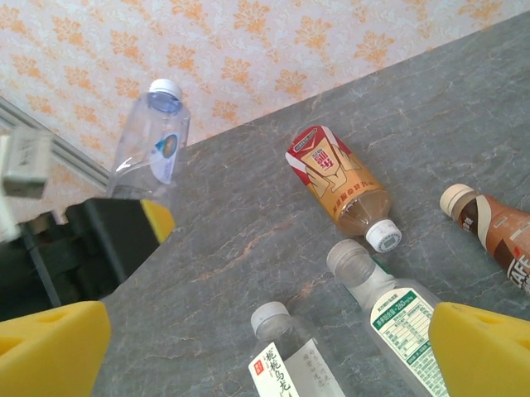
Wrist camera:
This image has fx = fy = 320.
> i want the brown-orange bottle @ (501, 227) where the white cap @ (383, 236) is. how far left/right, up/down and forward/back in camera terms? [m]
left 0.076 metres, then down 0.013 metres, then forward 0.050 metres
> With fingers that open to 0.014 metres, is the white cap @ (383, 236) narrow enough for the gripper to close around it? Yes or no?
no
